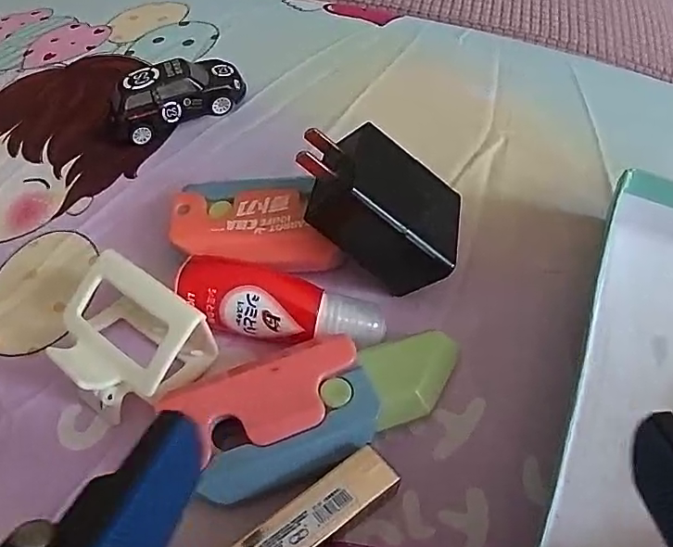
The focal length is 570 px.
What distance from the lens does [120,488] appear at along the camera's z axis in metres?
0.086

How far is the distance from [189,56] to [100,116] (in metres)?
0.068

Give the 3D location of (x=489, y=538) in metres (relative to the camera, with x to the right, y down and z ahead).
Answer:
(0.046, 0.084, 0.161)

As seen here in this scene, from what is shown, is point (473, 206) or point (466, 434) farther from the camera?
point (473, 206)

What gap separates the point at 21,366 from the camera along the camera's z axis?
204 mm

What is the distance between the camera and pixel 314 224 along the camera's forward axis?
199 millimetres

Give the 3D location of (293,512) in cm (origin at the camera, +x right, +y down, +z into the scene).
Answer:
(-1.4, 6.8, 15.4)

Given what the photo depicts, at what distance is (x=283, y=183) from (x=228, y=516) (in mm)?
129

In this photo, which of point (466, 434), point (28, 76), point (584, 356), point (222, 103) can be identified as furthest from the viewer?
point (28, 76)

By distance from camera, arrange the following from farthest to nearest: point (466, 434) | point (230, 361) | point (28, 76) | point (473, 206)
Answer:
point (28, 76), point (473, 206), point (230, 361), point (466, 434)

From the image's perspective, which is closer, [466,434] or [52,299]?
[466,434]

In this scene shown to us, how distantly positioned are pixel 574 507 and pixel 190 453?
12.4 centimetres

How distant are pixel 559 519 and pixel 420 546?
0.045 meters

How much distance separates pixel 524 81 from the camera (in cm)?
29.6

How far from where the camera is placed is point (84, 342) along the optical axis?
18.5 cm

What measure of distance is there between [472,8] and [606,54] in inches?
4.08

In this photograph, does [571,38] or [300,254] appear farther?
[571,38]

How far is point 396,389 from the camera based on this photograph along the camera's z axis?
0.597 feet

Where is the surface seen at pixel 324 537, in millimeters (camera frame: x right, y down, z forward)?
(-5, 75, 150)

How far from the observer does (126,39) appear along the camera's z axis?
13.14 inches

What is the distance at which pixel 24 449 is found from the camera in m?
0.182

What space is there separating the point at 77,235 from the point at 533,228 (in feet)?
0.663

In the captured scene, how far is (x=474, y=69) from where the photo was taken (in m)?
0.303
